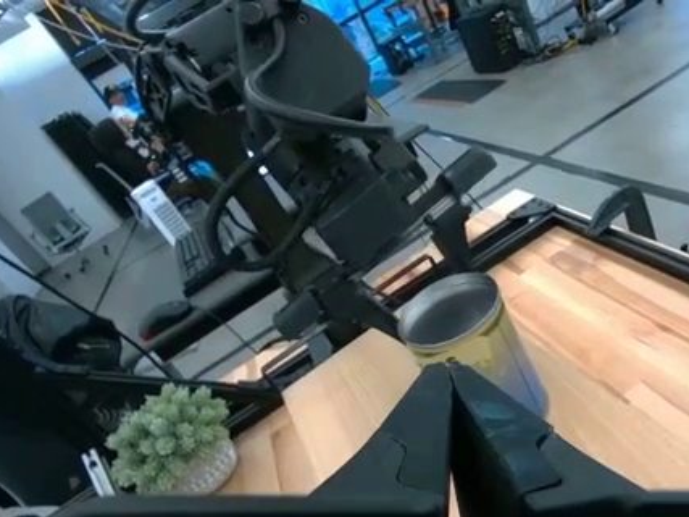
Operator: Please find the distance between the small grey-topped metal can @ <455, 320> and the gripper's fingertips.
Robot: ~241 millimetres.
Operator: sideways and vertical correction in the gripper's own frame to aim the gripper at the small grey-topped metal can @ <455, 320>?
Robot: Right by 25 millimetres / down by 83 millimetres.
